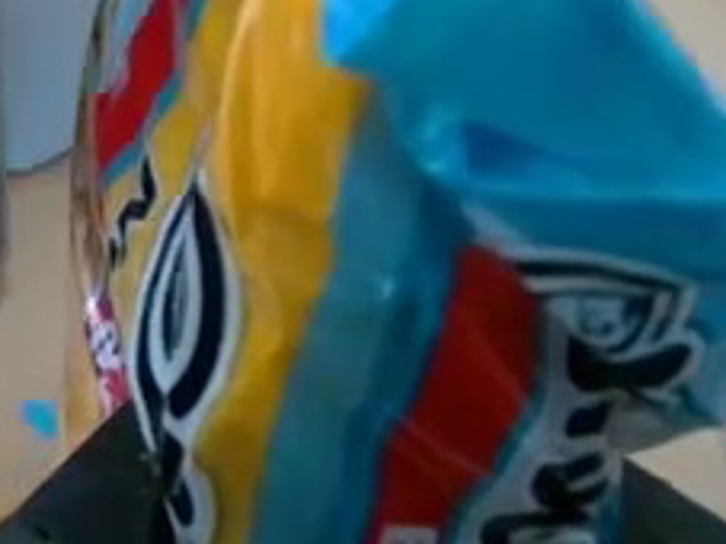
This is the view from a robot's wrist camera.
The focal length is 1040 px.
What's the length of the vector from the point at (203, 225) to the point at (27, 299), in cm?
26.4 centimeters.

Is the point at (27, 299) nearer than 10 centimeters to the camera or not? (yes/no)
No.

Is the point at (113, 104) more in the foreground than the point at (263, 446)? (yes/no)
No.

What depth would a depth sensor at the camera report for the point at (356, 411), in cm?
6.4 centimeters.

Distance of the point at (180, 385) from the lens, in cm?
7.5 centimeters.

For this image, determine the depth of the point at (203, 225). (in cm)
7.4 centimeters.

Give the depth of the point at (433, 372) relative to the camera. (in cm)
6.3 centimeters.

